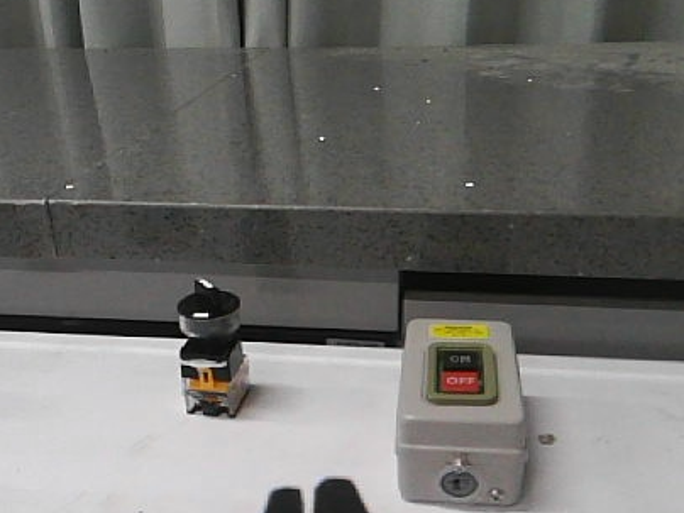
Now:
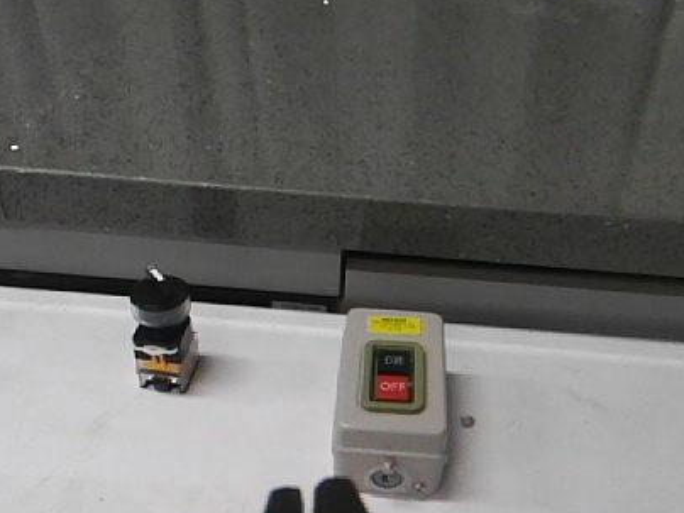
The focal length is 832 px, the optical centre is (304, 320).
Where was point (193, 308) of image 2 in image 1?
[245, 344]
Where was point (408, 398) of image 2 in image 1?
[479, 390]
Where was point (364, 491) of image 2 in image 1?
[432, 502]
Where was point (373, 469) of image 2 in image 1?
[443, 471]
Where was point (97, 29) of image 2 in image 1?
[156, 111]
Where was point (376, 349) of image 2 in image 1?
[440, 351]
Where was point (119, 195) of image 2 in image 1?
[170, 222]
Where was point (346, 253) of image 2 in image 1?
[404, 277]
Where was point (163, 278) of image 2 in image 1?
[212, 287]
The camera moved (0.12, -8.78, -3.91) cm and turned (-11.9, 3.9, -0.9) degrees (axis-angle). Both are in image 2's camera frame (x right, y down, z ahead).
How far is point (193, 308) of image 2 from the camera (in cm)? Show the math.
In image 1: (245, 344)
Lens distortion: small
Without the rotation = (245, 344) rotated by (11.9, -3.9, 0.9) degrees = (187, 168)
Parallax in y = 168 - 308 = -140 px
Pixels from centre = 168 - 320 = -152 px
Depth = (focal length × move down - pixels from centre × move ahead) / parallax = (832 × (-8.78) - (-152) × (-3.91)) / (-140) = (-7304.96 - 594.32) / (-140) = -7899.28 / (-140) = 56.4 cm
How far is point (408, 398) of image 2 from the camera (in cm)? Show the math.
In image 1: (479, 390)
Lens distortion: small
Without the rotation = (479, 390) rotated by (11.9, -3.9, 0.9) degrees = (421, 219)
Parallax in y = 219 - 398 = -179 px
Pixels from centre = 219 - 320 = -101 px
Depth = (focal length × move down - pixels from centre × move ahead) / parallax = (832 × (-8.78) - (-101) × (-3.91)) / (-179) = (-7304.96 - 394.91) / (-179) = -7699.87 / (-179) = 43.0 cm
